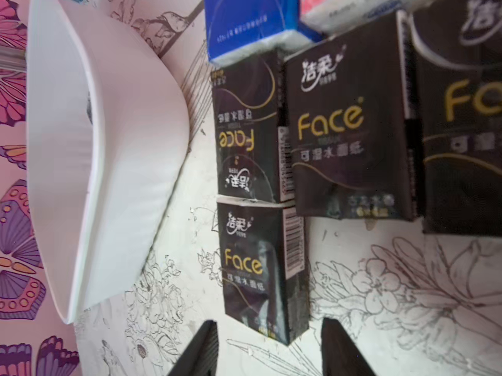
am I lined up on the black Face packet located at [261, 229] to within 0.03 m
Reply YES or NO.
YES
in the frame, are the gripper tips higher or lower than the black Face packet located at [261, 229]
In the frame, the gripper tips appear lower than the black Face packet located at [261, 229].
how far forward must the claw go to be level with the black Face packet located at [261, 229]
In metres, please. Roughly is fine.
Around 0.04 m forward.
